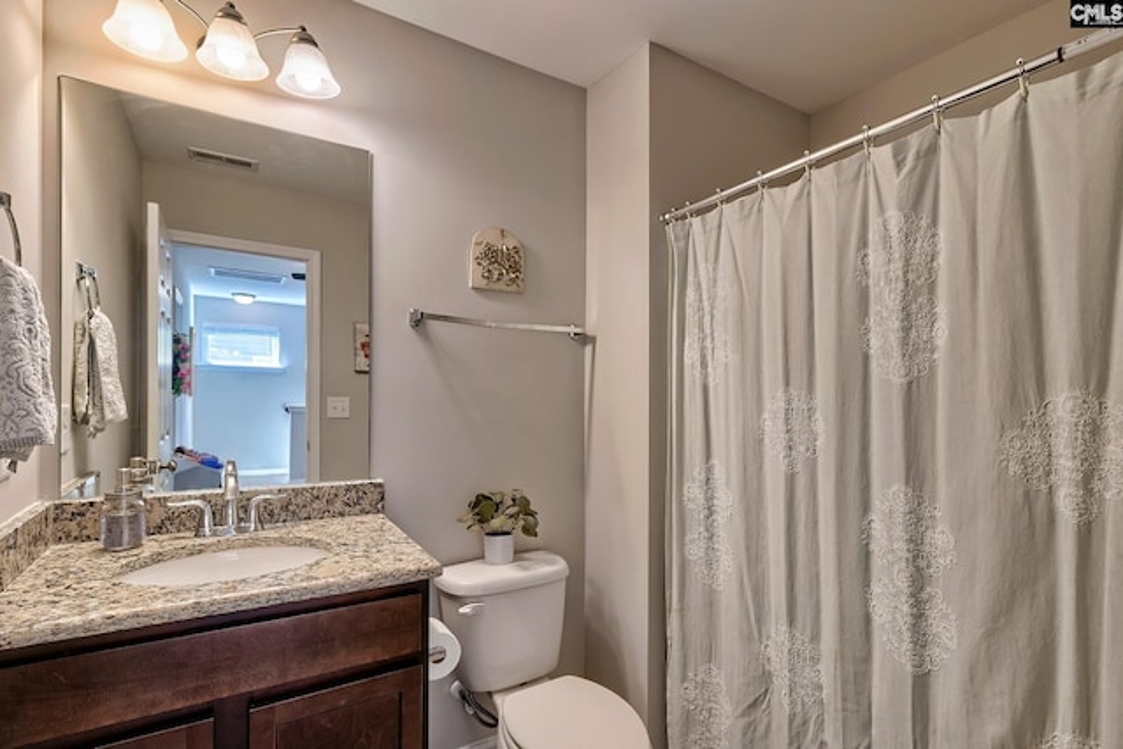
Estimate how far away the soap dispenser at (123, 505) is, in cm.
121.2
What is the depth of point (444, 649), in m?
1.359
